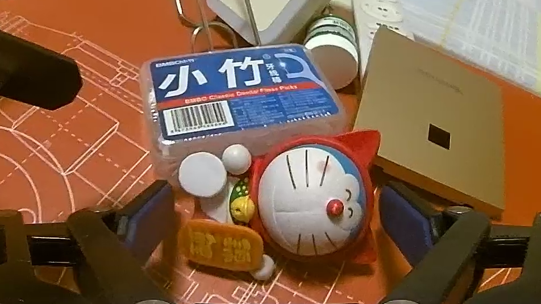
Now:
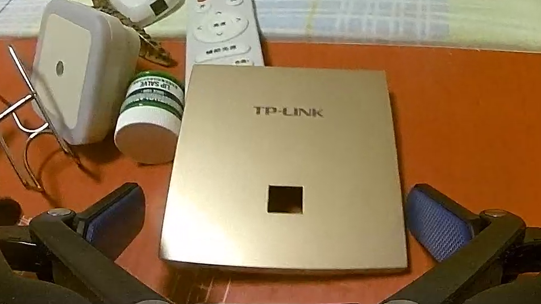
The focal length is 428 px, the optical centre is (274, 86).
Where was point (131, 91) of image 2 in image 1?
[322, 24]
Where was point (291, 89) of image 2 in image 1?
[444, 69]
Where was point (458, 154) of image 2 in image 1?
[534, 160]
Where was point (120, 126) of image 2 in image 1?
[315, 44]
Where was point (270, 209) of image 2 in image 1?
[430, 139]
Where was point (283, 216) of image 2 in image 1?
[438, 147]
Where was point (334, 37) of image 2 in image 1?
[459, 55]
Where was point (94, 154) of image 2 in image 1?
hidden
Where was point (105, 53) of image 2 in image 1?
out of view
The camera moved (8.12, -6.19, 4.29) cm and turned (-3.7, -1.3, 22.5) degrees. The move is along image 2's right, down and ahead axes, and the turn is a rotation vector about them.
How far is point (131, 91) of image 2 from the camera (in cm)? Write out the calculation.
In image 1: (322, 24)
Lens distortion: small
Corrected for the turn = (322, 24) rotated by (3.7, 1.3, -22.5) degrees = (299, -20)
Parallax in x = 299 - 131 = 168 px
Pixels from centre = 299 - 274 = 25 px
Depth = (focal length * move right - pixels from centre * move ahead) / parallax = (428 * 8.12 - 25 * 4.29) / 168 = (3475.36 - 107.25) / 168 = 3368.11 / 168 = 20.0 cm
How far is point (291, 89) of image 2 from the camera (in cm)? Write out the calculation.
In image 1: (444, 69)
Lens distortion: too large to triangulate
Estimated depth ~ 18.1 cm
